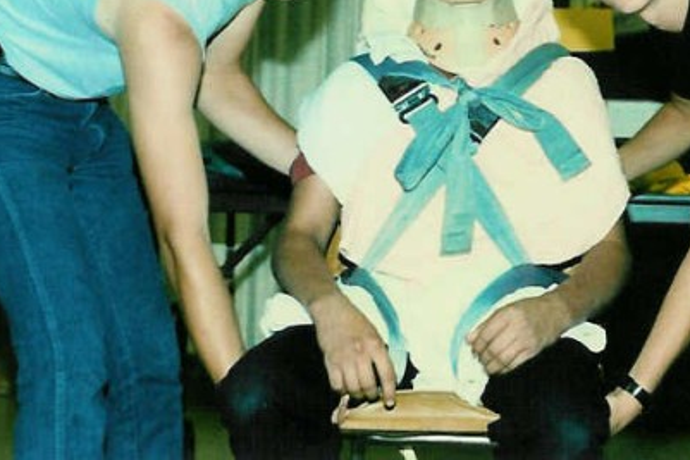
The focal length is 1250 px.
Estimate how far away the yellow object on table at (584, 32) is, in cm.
353.9
